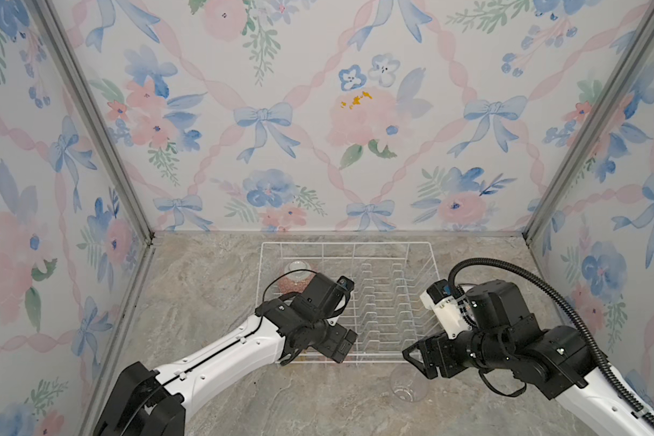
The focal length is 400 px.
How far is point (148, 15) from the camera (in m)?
0.810
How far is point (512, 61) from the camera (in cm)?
87.8
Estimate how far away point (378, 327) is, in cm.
102.2
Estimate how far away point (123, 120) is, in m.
0.979
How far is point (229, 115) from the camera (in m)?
0.974
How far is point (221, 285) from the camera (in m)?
1.110
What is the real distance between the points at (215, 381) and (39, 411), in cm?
52.9
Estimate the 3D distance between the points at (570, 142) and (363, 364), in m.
0.772
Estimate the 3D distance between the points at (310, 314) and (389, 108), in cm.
58.9
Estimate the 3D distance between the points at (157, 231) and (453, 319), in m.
0.963
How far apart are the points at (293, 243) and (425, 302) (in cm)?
61.2
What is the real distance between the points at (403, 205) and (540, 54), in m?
0.478
